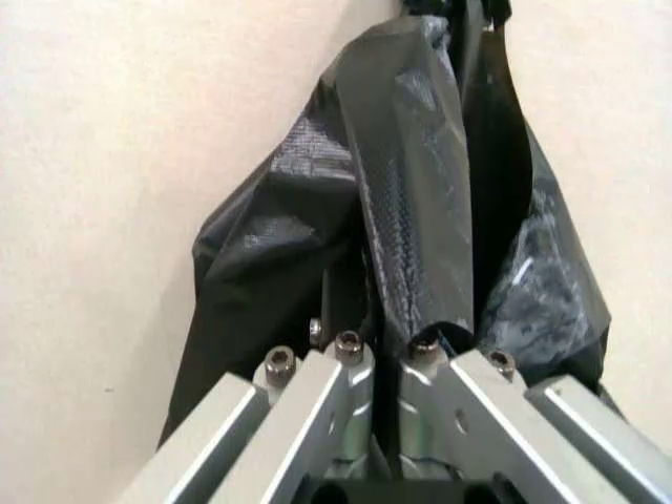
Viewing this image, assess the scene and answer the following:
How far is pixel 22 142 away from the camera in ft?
0.72

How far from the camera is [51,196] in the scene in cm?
23.6

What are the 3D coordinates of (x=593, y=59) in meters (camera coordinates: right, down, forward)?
(0.180, -0.101, 0.234)

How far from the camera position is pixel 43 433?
33.6 cm

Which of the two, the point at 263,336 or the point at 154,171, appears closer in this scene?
the point at 263,336

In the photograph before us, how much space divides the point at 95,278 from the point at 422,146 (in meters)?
0.27

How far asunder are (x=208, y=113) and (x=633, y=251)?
0.37 metres

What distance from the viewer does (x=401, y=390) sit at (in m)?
0.10

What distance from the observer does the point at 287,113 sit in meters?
0.23

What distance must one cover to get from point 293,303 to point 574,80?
9.42 inches

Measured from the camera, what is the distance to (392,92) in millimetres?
118

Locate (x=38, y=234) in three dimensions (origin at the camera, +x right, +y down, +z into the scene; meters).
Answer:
(-0.218, -0.011, 0.247)

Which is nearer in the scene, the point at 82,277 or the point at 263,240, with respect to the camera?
the point at 263,240

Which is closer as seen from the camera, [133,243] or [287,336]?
[287,336]

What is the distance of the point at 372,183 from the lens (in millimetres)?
110

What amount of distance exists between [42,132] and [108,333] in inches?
5.20

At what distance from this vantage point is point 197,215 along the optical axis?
0.25 meters

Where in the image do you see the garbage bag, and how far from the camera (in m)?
(411,201), 0.106 m
